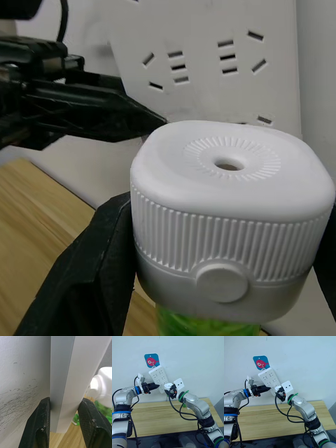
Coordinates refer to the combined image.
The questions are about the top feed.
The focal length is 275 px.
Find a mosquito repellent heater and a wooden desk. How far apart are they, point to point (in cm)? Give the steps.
Mosquito repellent heater: pixel (231, 210), depth ≈ 6.2 cm
Wooden desk: pixel (15, 230), depth ≈ 44.1 cm
Offset across the image ≈ 31.6 cm
Depth offset = 44.1 − 6.2 = 37.9 cm
Distance = √(offset across the image² + depth offset²) = √(31.6² + 37.9²) = 49.3 cm
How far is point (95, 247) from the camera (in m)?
0.06
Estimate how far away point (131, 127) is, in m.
0.14
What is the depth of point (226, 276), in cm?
6.7
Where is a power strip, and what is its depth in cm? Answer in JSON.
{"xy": [210, 56], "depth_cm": 13.2}
